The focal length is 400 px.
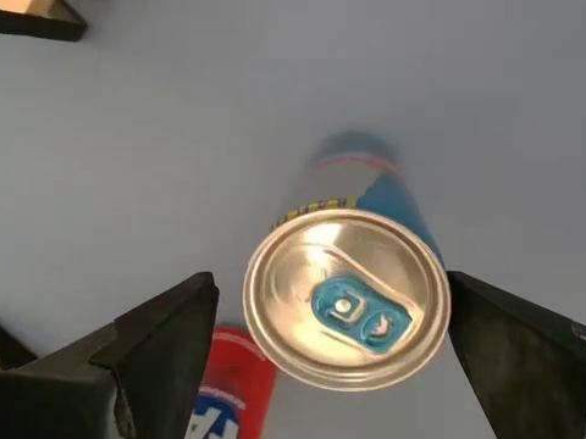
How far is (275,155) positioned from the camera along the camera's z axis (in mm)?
220

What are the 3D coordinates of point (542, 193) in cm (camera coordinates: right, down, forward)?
(13.5, -1.4, 21.3)

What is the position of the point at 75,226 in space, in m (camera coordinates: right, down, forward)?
(-0.137, 0.004, 0.246)

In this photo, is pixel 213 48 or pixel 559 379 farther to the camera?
pixel 213 48

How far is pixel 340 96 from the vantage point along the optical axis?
0.206m

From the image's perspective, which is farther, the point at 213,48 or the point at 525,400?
the point at 213,48

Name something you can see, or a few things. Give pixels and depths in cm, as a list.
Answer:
- slim blue-and-silver can (348,299): 10.1 cm

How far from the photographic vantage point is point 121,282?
0.842 ft

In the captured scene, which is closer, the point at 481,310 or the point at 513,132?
the point at 481,310

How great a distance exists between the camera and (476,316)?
8.8 cm

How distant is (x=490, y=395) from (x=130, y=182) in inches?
8.35

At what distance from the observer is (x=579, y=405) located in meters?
0.061

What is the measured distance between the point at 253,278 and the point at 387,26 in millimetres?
152

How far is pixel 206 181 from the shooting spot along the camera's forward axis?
228 millimetres

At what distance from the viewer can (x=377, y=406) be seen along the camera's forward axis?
10.66 inches

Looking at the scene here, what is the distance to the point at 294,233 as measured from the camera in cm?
10.1

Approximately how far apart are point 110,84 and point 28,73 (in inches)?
1.86

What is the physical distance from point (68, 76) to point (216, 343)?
175mm
